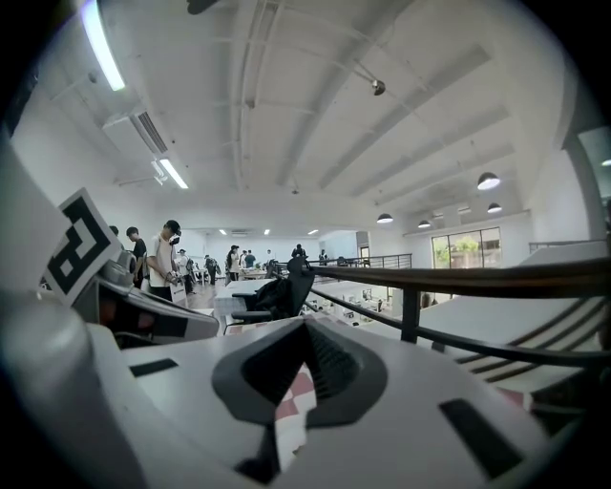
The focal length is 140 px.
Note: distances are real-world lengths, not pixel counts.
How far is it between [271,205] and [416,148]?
13.970ft

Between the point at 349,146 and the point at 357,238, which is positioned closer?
the point at 349,146

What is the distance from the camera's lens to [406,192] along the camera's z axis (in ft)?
13.832

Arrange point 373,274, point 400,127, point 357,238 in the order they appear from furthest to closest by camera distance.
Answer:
point 357,238, point 400,127, point 373,274

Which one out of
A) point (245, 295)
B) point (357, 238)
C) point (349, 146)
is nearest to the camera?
point (245, 295)

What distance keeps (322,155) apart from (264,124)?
5.146 ft

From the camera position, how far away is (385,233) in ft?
17.023

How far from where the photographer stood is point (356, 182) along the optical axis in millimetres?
4303

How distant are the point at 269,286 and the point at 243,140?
8.439 feet

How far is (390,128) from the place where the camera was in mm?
2160

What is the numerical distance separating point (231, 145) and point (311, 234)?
3.742 metres

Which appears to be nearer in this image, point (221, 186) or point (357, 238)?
point (221, 186)

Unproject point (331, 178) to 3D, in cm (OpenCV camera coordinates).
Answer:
(71.7, -200.5, 398.2)

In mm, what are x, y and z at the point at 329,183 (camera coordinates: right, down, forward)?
(686, -1907, 4177)

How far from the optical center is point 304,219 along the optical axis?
434.4cm

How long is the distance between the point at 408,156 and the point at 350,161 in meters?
1.656

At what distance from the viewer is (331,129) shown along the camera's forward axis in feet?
7.966

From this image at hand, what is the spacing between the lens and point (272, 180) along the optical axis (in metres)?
3.926

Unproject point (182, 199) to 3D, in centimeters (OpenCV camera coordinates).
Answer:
(-350.6, -132.6, 321.0)

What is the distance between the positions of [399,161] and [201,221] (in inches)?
225.68

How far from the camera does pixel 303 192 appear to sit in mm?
4357

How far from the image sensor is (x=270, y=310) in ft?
2.962

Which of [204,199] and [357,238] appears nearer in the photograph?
[204,199]
